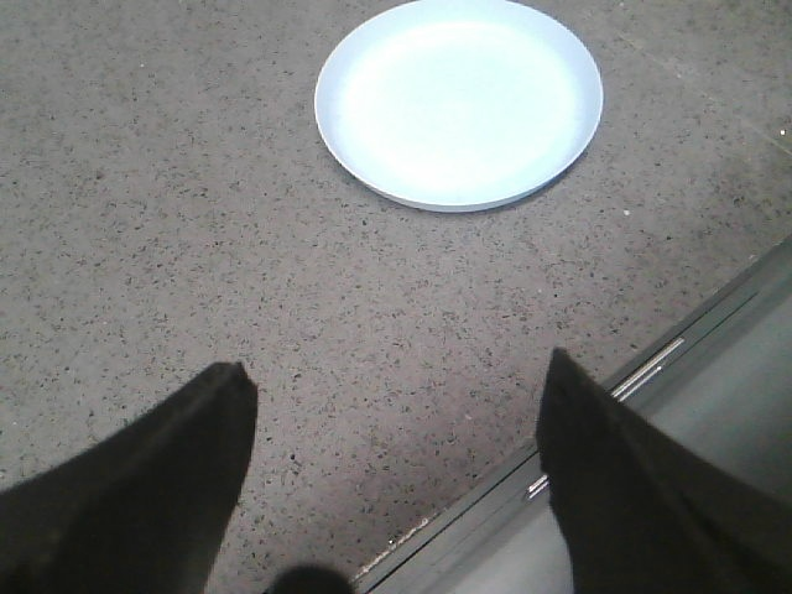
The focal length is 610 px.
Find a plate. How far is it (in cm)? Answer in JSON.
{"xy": [454, 105], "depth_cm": 40.7}
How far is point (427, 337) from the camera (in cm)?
33.0
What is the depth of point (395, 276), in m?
0.350
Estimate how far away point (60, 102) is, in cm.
44.2
